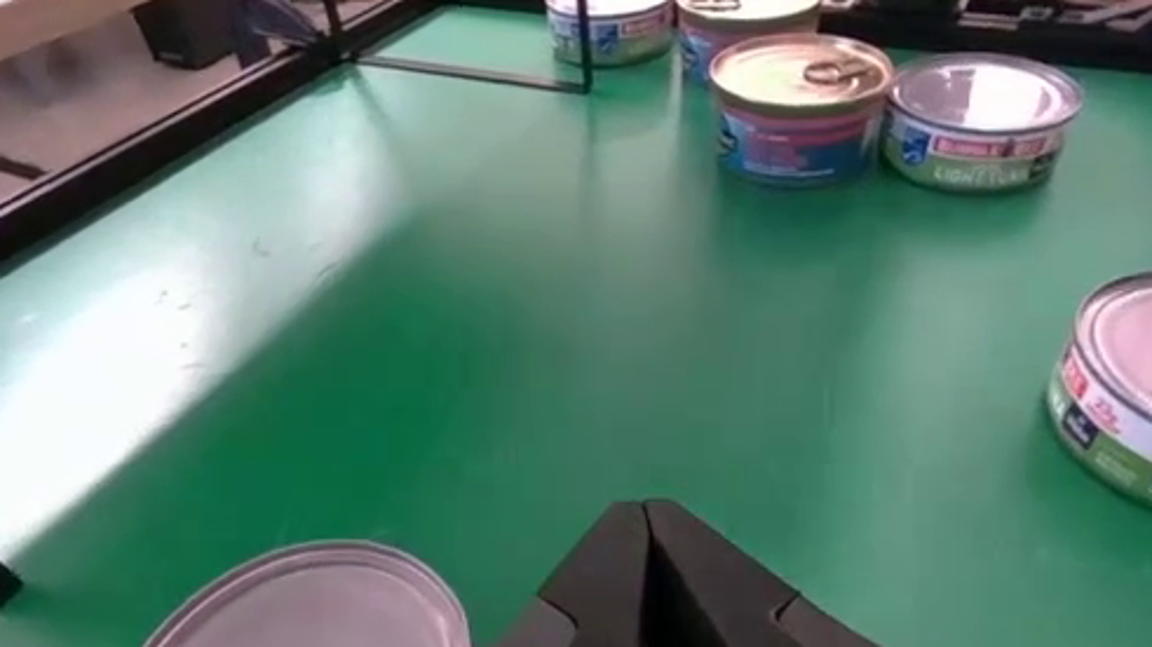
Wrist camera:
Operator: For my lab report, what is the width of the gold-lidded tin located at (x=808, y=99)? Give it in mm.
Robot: roughly 75 millimetres
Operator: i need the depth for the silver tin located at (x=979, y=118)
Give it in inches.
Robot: roughly 13.4 inches
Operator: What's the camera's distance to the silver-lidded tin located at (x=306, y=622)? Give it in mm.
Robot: roughly 182 millimetres
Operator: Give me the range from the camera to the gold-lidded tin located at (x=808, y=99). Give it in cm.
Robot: roughly 34.3 centimetres
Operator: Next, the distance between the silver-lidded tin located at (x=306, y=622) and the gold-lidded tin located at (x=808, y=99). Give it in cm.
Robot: roughly 30.2 centimetres
